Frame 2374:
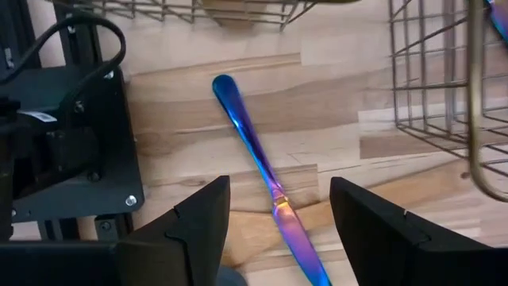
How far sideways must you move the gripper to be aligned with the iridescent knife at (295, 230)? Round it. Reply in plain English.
3 centimeters to the right, more or less.
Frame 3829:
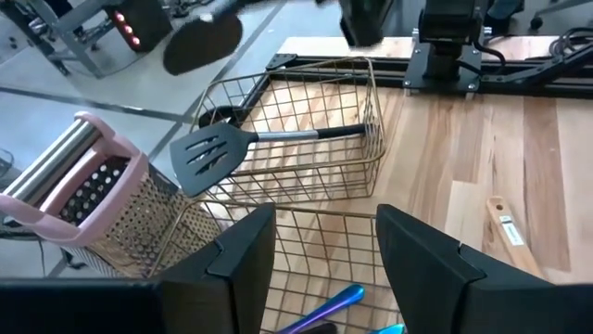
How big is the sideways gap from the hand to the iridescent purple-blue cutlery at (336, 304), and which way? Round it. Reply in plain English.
Should be 4 centimeters to the right.
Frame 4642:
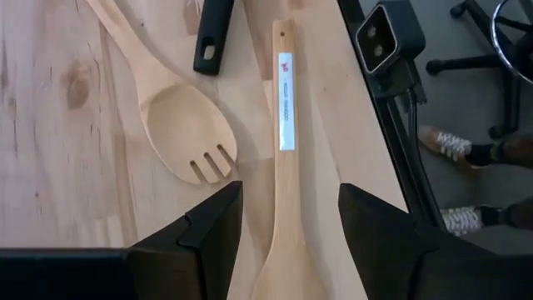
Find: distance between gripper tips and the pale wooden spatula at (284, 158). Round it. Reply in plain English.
Around 12 centimeters to the pale wooden spatula at (284, 158).
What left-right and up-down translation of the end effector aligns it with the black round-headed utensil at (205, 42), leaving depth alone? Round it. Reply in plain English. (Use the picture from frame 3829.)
9 centimeters to the left and 7 centimeters up should do it.
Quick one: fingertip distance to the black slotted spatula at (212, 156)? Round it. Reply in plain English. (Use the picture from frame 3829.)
33 centimeters away.
